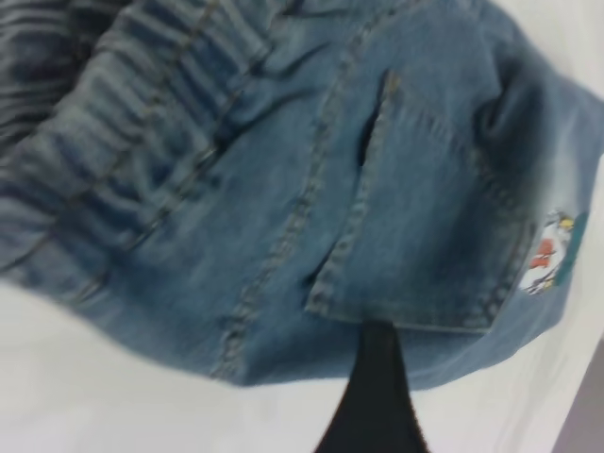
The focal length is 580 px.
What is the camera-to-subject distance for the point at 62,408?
19.6 centimetres

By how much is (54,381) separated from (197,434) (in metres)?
0.07

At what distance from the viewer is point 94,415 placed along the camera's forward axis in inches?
8.09

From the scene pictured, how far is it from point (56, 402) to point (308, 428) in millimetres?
143

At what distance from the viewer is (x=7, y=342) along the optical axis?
176 millimetres

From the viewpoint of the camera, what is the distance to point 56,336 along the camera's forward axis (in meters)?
0.19

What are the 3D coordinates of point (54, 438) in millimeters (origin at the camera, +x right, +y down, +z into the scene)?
(-86, 69, 197)

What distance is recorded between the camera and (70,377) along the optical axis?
0.19 m

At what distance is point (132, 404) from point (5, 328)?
60mm

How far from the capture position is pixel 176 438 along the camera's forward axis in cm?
23.7

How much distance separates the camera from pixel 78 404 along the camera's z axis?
20.0 centimetres

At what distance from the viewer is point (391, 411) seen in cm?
9.0

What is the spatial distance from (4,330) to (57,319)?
0.01m

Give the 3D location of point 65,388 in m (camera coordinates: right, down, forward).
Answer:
(-0.081, 0.052, 0.194)

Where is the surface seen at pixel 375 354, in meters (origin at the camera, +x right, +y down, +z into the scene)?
(0.012, 0.023, 0.108)

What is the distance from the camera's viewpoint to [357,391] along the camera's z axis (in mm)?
96
